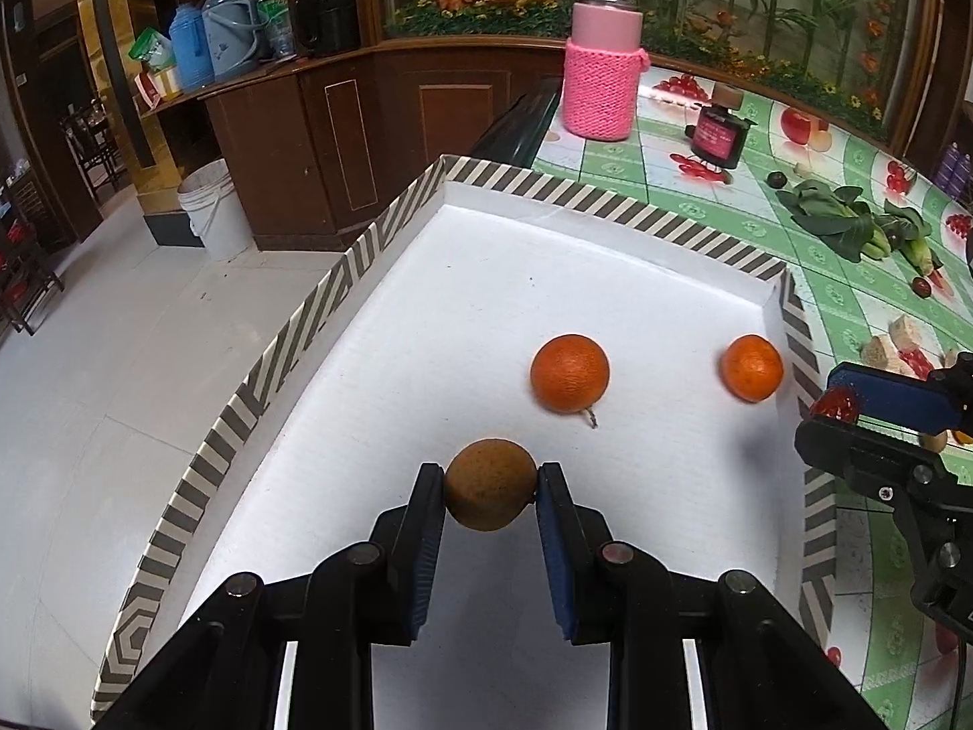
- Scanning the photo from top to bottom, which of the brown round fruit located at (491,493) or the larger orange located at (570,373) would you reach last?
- The brown round fruit
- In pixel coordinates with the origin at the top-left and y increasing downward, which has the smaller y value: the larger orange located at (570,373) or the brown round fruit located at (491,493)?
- The larger orange
